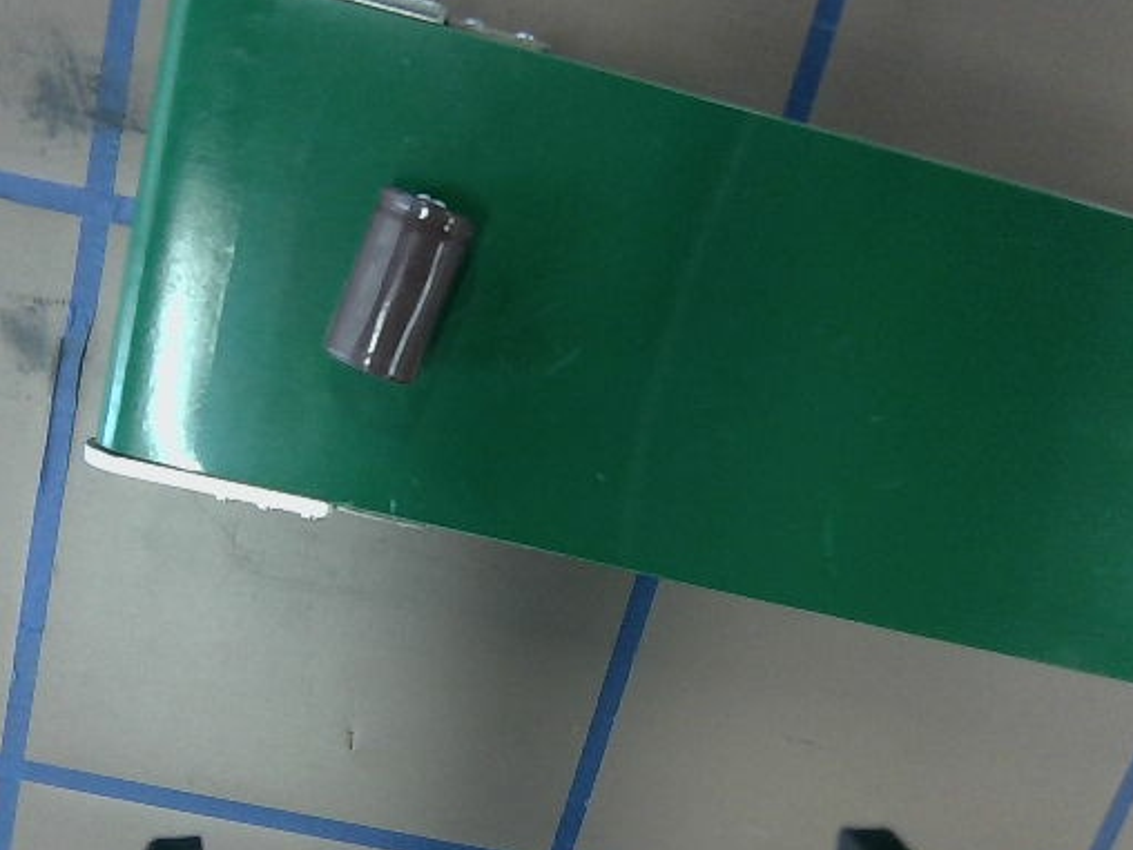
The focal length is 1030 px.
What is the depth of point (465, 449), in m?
0.335
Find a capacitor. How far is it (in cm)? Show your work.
Position in the image: (400, 282)
Edges: (365, 373), (432, 200)
Size in pixels = sqrt((432 - 365)^2 + (373 - 200)^2) = 186 px
Real size: about 5.4 cm
Distance = focal length * real size / size in pixels = 1030 * 5.4 / 186 = 29.9 cm
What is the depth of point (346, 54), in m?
0.304
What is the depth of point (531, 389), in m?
0.332
